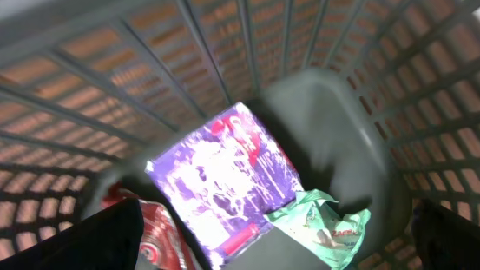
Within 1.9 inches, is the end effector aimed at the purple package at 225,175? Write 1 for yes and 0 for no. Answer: 0
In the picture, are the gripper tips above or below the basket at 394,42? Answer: In the picture, the gripper tips are below the basket at 394,42.
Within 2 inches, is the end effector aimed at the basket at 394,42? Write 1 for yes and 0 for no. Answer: 0
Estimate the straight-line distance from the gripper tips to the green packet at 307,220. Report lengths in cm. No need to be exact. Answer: It measures 20 centimeters.
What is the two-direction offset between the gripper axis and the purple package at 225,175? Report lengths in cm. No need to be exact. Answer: Shift 5 centimeters left and 11 centimeters down.
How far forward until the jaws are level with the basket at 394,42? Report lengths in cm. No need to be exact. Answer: 18 centimeters forward.
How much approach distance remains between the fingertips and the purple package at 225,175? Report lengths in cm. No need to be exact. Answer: The purple package at 225,175: 15 centimeters.
